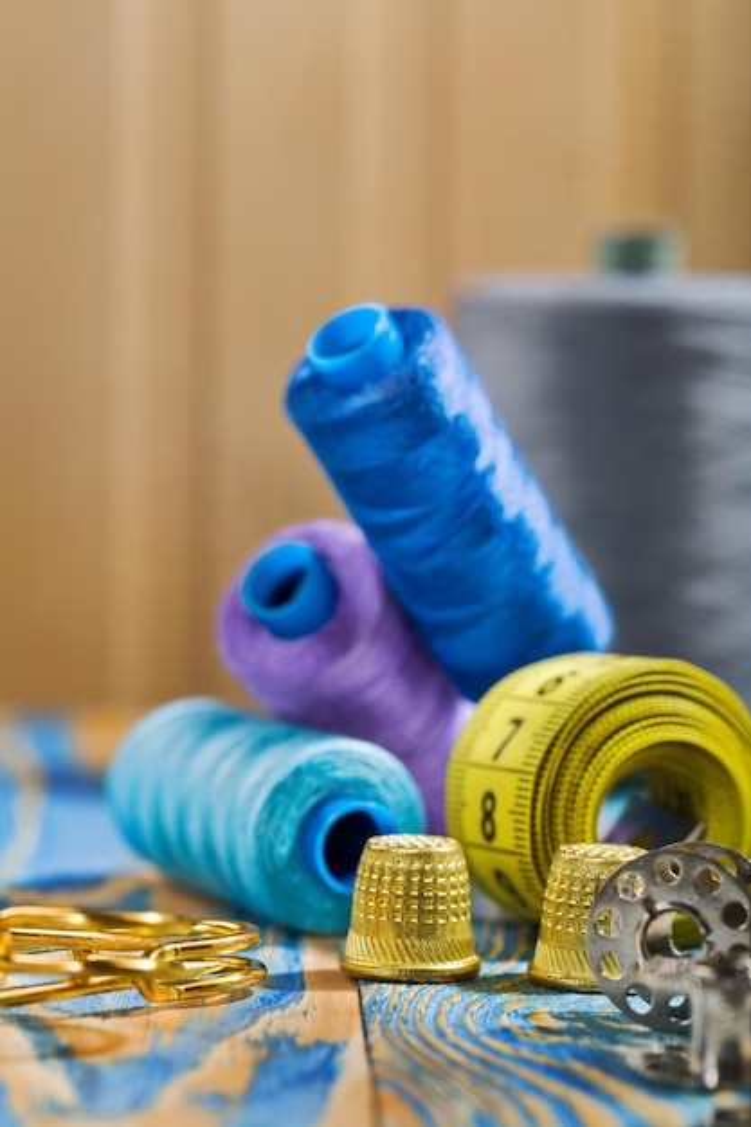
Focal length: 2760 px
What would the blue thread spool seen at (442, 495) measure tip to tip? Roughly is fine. 0.06 metres.
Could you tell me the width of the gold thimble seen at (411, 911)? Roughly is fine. 0.02 metres.
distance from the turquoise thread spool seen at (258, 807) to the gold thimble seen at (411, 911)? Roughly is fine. 0.04 metres.
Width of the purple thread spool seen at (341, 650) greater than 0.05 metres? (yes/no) No.
